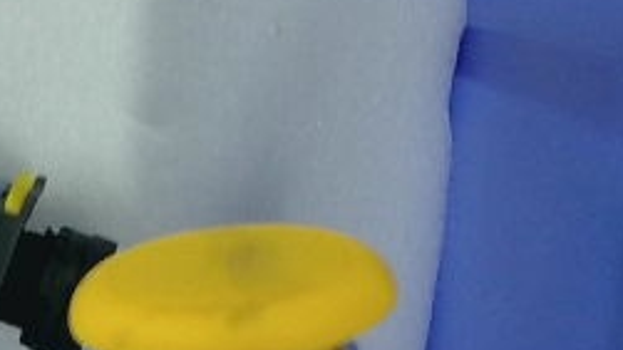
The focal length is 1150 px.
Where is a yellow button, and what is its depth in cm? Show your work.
Position in the image: (239, 316)
Edges: (70, 325), (392, 306)
Apparent size = √((392 - 70)² + (325 - 306)²) = 323 px
Real size ≈ 4.3 cm
Distance = focal length · real size / apparent size = 1150 · 4.3 / 323 = 15.3 cm
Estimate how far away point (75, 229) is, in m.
0.267
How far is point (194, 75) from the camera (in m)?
0.262
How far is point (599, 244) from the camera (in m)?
0.197
